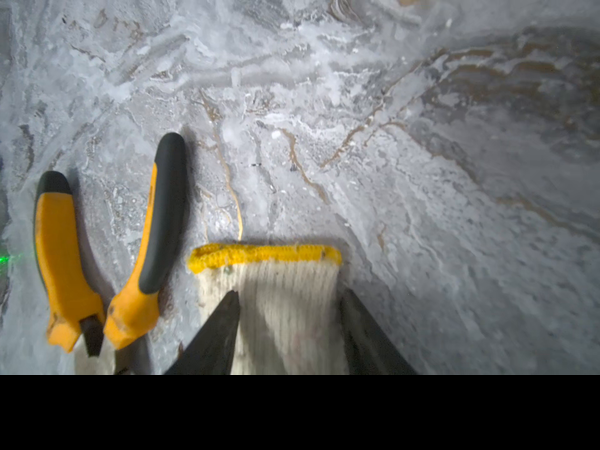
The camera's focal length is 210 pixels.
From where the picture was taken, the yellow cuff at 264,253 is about 9.7 cm away.
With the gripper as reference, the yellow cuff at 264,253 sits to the left.
